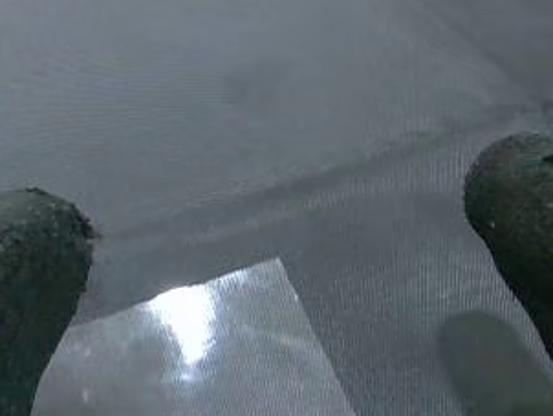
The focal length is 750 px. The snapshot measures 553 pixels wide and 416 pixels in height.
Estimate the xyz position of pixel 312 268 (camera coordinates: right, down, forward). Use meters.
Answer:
(0.007, 0.011, 0.142)

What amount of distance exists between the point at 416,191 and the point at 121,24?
10.7 centimetres

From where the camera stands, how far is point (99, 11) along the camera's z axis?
222 millimetres

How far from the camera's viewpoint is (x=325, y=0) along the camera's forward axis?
0.223 metres

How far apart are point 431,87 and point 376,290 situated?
6.9 centimetres

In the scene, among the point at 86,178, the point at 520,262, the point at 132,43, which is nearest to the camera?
the point at 520,262

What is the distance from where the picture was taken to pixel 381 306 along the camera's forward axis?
0.440 feet

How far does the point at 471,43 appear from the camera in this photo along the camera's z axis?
20.1 centimetres

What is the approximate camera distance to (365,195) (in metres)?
0.157

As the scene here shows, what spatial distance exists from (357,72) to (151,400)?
4.11 inches

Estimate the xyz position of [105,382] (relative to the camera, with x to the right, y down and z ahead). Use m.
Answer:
(-0.028, 0.028, 0.125)

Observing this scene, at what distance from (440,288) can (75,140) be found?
0.297 ft

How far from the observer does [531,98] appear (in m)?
0.180

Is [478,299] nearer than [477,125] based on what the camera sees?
Yes

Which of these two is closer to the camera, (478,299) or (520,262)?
(520,262)

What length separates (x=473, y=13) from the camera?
0.213 metres

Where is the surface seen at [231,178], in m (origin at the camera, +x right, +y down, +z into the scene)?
(-0.010, -0.006, 0.162)

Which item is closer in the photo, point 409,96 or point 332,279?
point 332,279

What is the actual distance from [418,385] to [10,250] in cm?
6.9

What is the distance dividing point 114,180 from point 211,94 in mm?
38

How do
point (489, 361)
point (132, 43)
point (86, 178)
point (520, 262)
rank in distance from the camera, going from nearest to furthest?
1. point (520, 262)
2. point (489, 361)
3. point (86, 178)
4. point (132, 43)

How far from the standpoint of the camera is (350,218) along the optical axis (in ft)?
0.498

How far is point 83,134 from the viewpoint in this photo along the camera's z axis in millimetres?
176
